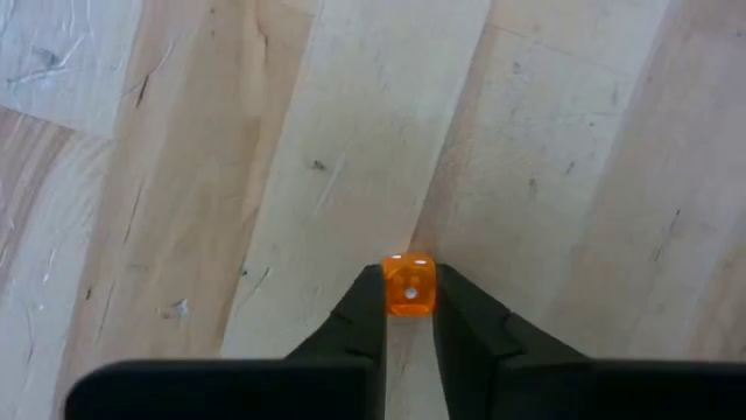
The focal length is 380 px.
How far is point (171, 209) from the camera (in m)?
0.103
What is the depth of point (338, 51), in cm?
9.7
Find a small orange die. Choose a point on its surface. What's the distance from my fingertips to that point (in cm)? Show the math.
Where the fingertips would meet: pixel (411, 279), depth ≈ 11.0 cm
Small orange die: pixel (410, 270), depth ≈ 10.0 cm
Ahead = object depth − fingertip depth = 10.0 − 11.0 = -1.0 cm
Right of the fingertips ≈ -0.1 cm
Down from the fingertips ≈ -0.4 cm
Straight-line distance = √(ahead² + right² + down²) = √((-1.0)² + (-0.1)² + (-0.4)²) = 1.1 cm
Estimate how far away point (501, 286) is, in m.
0.109
